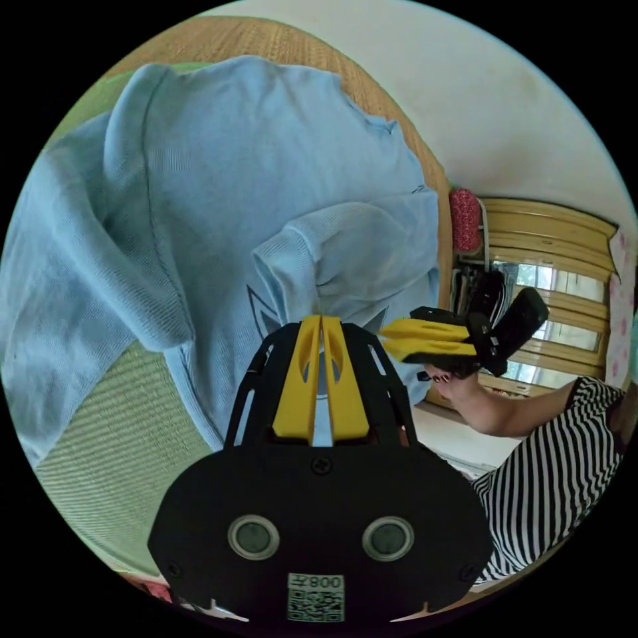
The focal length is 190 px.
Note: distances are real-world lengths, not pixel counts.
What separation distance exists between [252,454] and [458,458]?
2.415m

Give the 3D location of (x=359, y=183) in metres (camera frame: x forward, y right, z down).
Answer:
(0.241, 0.060, -0.223)

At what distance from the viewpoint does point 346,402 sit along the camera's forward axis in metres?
0.071

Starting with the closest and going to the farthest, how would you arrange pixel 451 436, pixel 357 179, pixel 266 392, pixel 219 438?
1. pixel 266 392
2. pixel 219 438
3. pixel 357 179
4. pixel 451 436

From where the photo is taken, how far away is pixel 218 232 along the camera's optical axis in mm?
133

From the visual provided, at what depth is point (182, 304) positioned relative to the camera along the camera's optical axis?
109 mm

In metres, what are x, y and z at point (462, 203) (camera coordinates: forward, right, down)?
(0.722, 0.777, -0.670)

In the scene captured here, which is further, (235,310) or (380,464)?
(235,310)

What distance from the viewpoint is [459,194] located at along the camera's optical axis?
0.712 meters

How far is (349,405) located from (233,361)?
13.7 cm

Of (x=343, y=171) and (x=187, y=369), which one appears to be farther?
(x=343, y=171)

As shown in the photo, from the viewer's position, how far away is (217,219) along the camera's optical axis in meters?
0.129

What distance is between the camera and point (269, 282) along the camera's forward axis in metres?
0.171

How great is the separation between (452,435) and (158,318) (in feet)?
7.268

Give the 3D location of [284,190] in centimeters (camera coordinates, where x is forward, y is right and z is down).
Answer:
(16.4, -3.9, -14.1)

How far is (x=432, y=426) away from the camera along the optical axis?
1.547 m

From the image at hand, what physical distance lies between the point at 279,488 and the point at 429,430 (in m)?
2.193

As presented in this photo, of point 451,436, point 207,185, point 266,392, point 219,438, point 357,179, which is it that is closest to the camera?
point 266,392

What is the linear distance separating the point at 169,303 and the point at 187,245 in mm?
53

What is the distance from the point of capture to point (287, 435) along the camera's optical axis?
0.199 feet

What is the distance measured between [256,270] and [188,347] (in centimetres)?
9.2

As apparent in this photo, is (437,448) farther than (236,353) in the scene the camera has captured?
Yes

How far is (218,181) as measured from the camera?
4.67 inches
